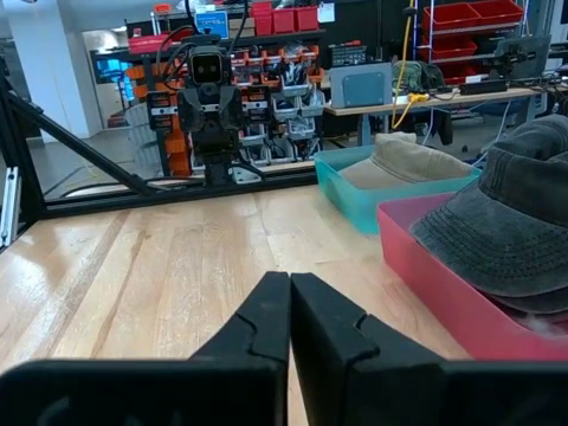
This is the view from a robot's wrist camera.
which of the surface at x=107, y=21 and the surface at x=148, y=305 does the camera see from farther away
Tell me briefly. Answer: The surface at x=107, y=21, by depth.
For this image, determine the depth of the surface at x=18, y=186. Tell me briefly. Answer: 654 millimeters, roughly.
Check: the surface at x=88, y=102 nearer than 7000 millimeters to camera? Yes or no? Answer: yes
How far into the scene is the surface at x=462, y=215, counting from the camera? Tell me briefly. Answer: That's 351 millimeters.
Seen from the camera, which is farther off, the surface at x=356, y=81 or the surface at x=479, y=316? Tell me briefly. Answer: The surface at x=356, y=81.
What is the true 3D distance from the surface at x=148, y=305 to the surface at x=18, y=186? Tell me briefly. Answer: Looks like 431 millimeters.
what is distance between the surface at x=88, y=102 and the surface at x=479, y=316
Tell me briefly. Answer: They're about 4598 millimeters apart.
